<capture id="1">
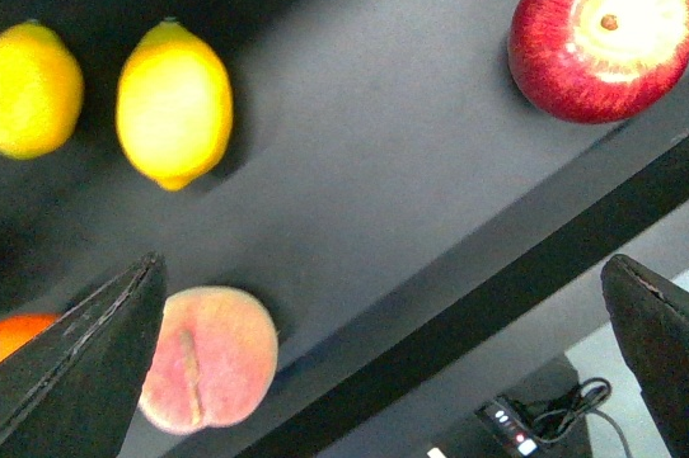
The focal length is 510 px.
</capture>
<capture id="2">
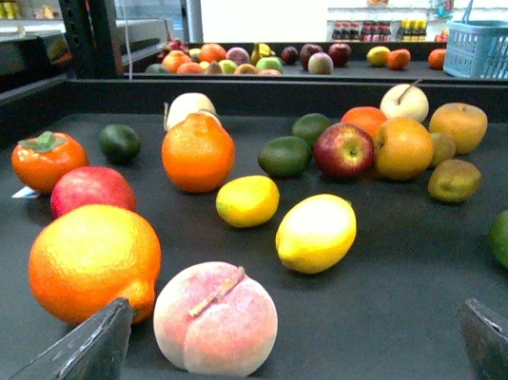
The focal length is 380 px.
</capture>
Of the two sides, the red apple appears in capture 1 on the right.
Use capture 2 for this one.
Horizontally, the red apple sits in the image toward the right.
